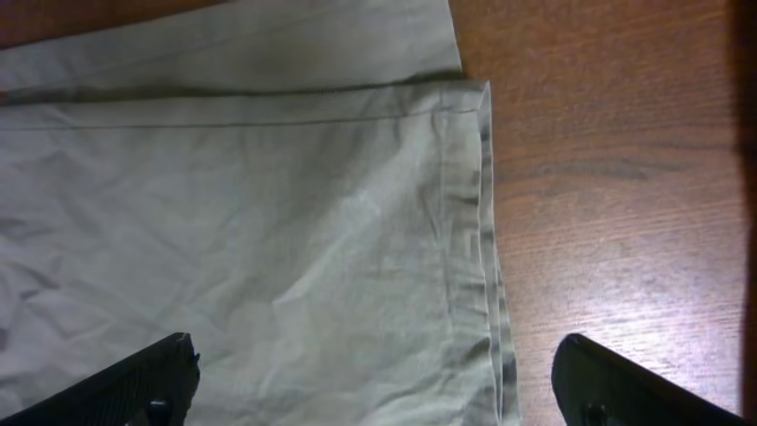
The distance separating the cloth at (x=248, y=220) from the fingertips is 143 mm.
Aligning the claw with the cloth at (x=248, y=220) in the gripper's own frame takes 72 mm to the left and 23 mm down.
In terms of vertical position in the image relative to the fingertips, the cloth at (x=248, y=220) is further up.
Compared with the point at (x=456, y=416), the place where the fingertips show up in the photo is higher.
